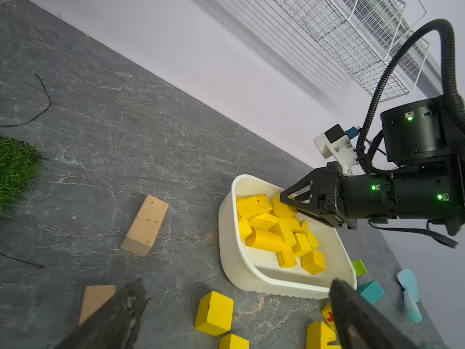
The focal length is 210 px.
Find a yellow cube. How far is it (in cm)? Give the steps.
Pixel: (214, 313)
Opposite edges: (197, 310), (232, 318)
Size in the image = √((232 − 197)² + (318 − 310)²) = 36 px
Physical size ≈ 3.9 cm
Distance from the camera = focal length × physical size / size in the image = 210 × 3.9 / 36 = 22.8 cm
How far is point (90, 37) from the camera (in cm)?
44.3
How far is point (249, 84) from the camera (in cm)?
57.4
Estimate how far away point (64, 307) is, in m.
0.18
